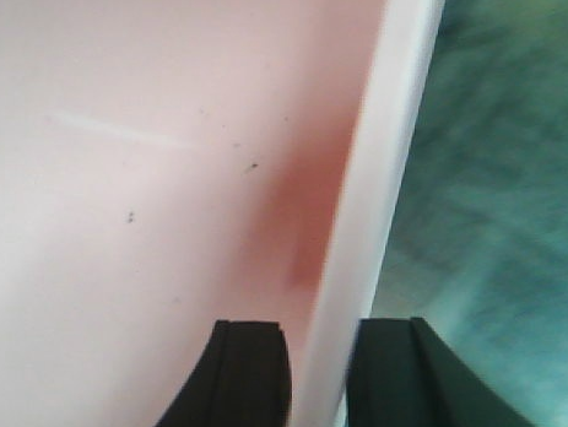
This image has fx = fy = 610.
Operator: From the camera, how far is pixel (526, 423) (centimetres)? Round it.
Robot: Around 8 centimetres
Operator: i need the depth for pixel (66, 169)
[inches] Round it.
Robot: Around 8 inches
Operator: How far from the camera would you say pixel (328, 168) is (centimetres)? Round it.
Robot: Around 21 centimetres
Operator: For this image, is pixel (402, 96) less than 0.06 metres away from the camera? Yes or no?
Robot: No
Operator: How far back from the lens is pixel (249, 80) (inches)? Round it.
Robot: Around 8 inches
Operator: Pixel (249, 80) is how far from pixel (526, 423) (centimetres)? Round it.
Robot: Around 16 centimetres
